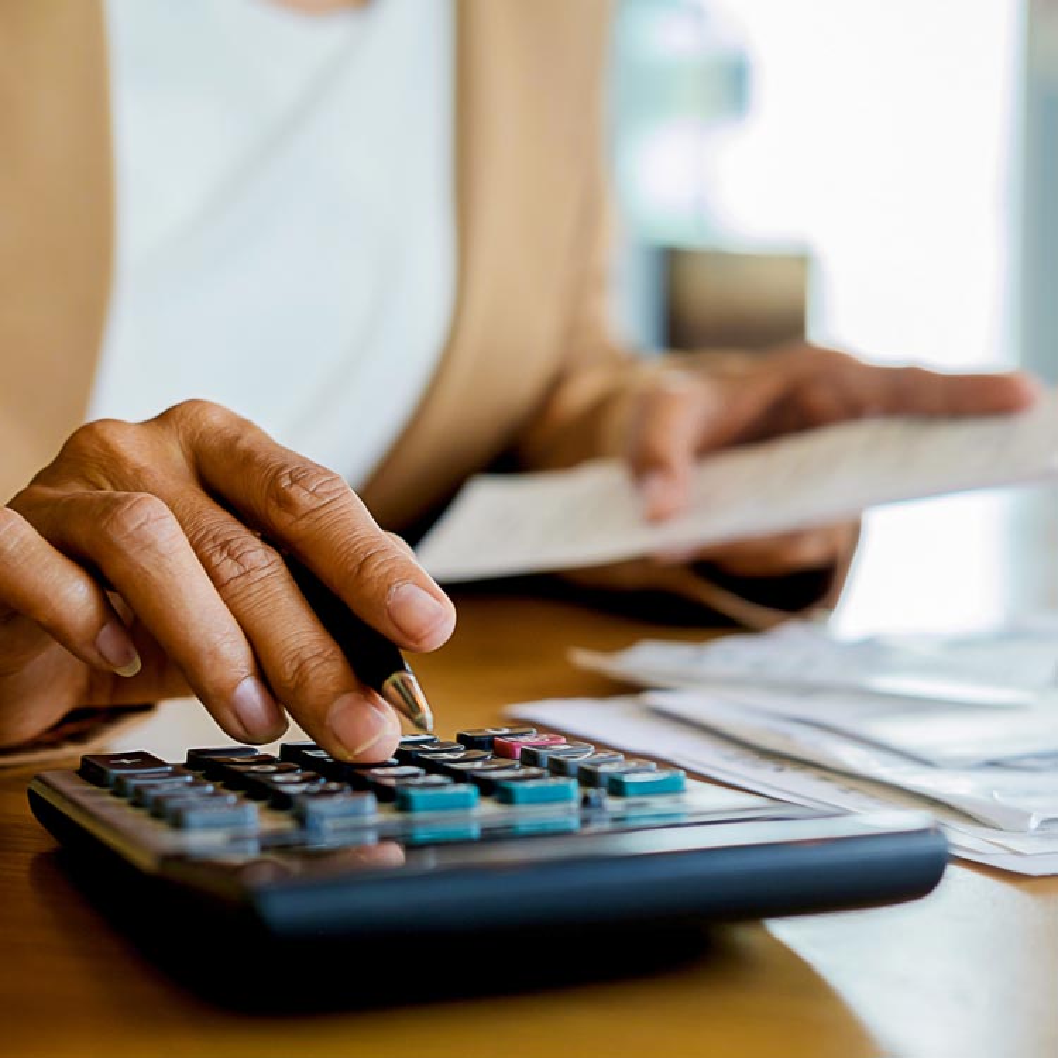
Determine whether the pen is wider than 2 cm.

no

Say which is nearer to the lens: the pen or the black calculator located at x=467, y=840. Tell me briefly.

The nearer one is the black calculator.

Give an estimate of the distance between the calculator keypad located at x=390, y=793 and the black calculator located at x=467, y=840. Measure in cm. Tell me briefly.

Roughly 3.2 cm.

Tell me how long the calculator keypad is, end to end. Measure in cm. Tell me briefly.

Roughly 12.1 cm at its longest.

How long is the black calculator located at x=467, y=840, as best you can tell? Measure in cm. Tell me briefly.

It's about 17.1 cm long.

